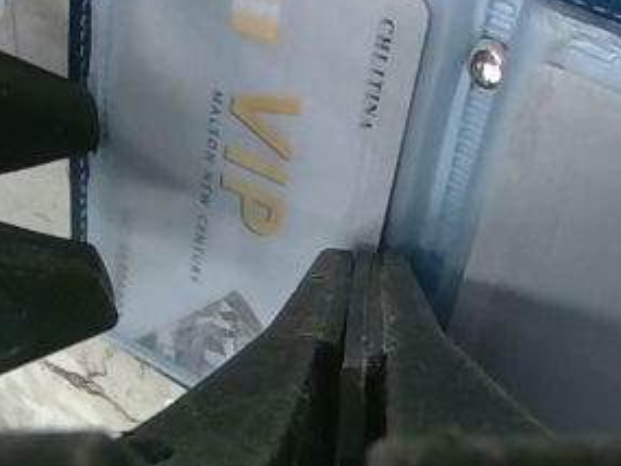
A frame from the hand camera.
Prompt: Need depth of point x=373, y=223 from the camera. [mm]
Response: 144 millimeters

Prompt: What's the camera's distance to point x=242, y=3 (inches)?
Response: 5.7 inches

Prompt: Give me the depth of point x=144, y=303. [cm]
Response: 18.2 centimeters

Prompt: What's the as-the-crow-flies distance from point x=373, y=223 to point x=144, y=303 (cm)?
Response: 5.7 centimeters

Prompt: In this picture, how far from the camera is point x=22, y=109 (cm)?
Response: 16.1 centimeters

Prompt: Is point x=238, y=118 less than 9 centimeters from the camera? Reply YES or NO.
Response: NO

